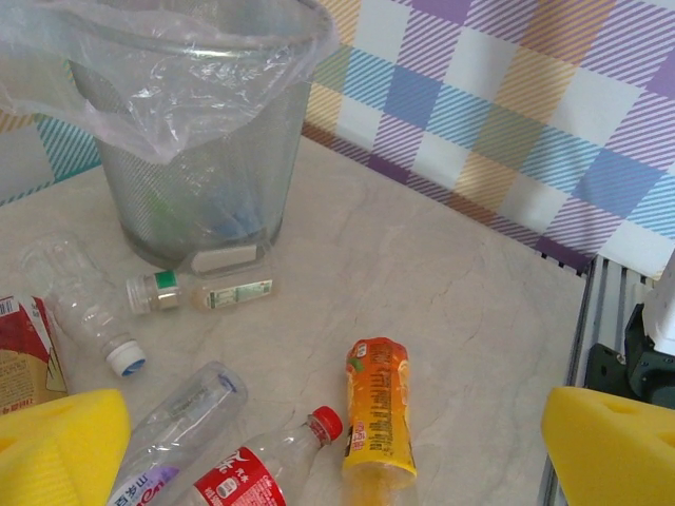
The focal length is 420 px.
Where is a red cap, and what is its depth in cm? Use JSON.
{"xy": [327, 416], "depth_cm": 36.5}
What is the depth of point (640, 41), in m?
0.523
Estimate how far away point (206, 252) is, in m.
0.484
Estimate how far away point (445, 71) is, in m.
0.668
